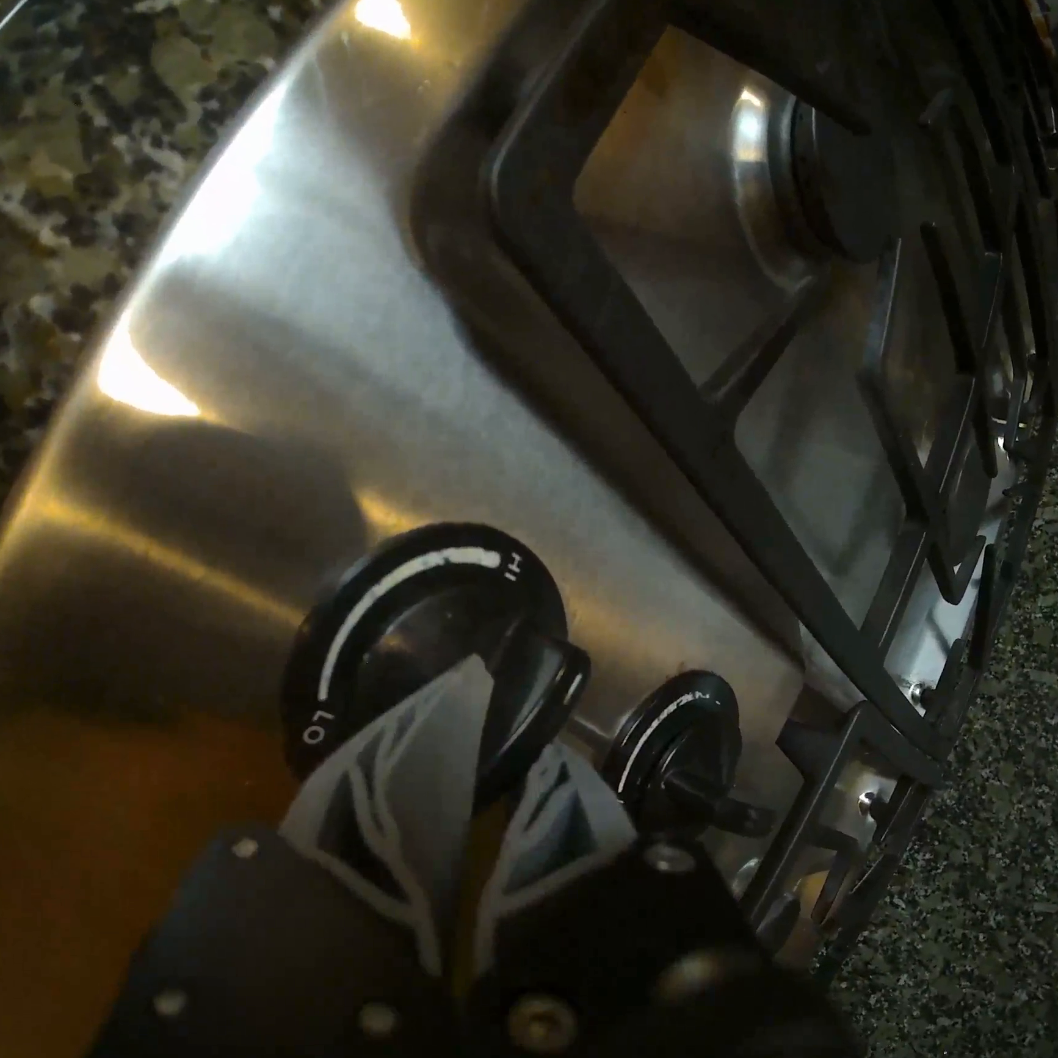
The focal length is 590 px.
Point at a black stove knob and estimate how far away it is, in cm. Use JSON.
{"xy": [441, 595], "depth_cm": 11.6}
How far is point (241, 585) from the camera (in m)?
0.10
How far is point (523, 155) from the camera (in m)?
0.08
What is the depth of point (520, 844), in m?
0.08
